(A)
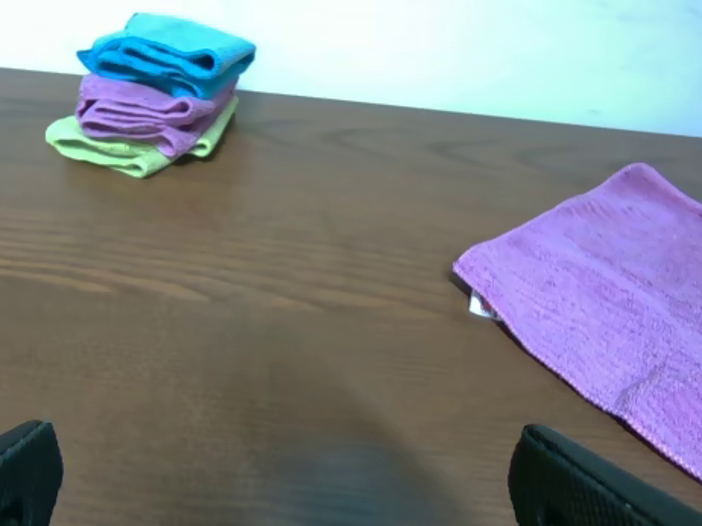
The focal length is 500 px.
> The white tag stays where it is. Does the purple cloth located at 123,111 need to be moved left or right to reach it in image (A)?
right
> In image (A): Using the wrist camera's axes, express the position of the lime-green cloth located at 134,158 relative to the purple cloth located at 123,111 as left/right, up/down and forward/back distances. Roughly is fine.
right 1 cm, down 4 cm and forward 1 cm
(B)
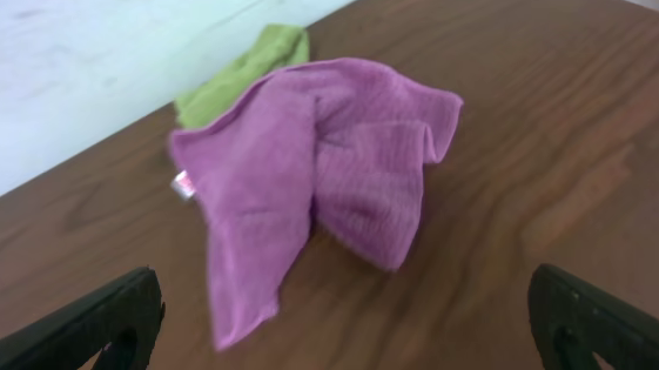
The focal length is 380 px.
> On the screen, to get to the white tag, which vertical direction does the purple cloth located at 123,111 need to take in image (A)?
down
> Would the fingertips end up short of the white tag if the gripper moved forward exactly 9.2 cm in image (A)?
yes
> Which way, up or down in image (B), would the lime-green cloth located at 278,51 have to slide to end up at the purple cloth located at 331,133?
down
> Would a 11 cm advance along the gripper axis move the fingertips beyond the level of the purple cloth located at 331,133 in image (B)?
no
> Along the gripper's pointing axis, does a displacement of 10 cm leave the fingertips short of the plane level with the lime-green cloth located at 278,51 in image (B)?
yes
